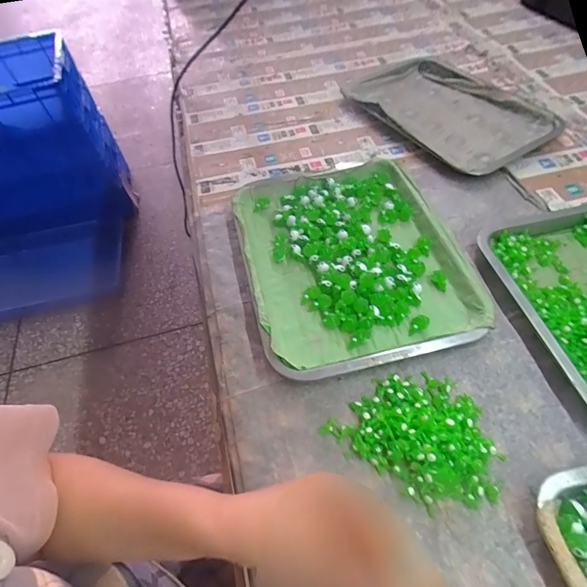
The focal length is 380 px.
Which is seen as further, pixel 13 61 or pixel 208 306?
pixel 13 61

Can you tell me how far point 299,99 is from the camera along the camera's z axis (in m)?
0.678

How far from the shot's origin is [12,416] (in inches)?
11.55

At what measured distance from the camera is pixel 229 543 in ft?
0.841

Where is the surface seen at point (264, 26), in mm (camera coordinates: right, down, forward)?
(-72, -659, 948)

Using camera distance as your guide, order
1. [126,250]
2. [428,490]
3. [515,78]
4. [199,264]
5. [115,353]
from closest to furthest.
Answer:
[428,490]
[199,264]
[515,78]
[115,353]
[126,250]

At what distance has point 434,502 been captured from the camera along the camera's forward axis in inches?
12.49

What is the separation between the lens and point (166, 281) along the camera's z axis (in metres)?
1.445

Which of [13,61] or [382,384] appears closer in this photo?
[382,384]

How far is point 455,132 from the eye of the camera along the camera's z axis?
595mm

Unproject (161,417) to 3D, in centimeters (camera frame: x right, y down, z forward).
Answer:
(-38.8, 36.6, 113.0)

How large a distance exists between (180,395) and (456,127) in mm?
994

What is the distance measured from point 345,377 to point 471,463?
0.422 ft

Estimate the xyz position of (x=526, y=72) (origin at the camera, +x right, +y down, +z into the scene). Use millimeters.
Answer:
(410, -389, 677)

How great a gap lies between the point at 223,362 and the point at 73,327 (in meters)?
1.161

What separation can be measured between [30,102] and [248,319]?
1370mm

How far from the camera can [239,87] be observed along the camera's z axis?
73.8cm

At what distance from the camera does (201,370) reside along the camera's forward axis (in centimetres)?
120.0

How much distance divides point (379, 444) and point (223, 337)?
0.193 meters

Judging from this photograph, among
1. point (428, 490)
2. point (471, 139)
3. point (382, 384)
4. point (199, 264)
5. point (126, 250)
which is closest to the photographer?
point (428, 490)

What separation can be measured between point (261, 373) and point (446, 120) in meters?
0.501

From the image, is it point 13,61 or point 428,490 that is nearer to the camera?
point 428,490

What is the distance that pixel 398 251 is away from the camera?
460 mm
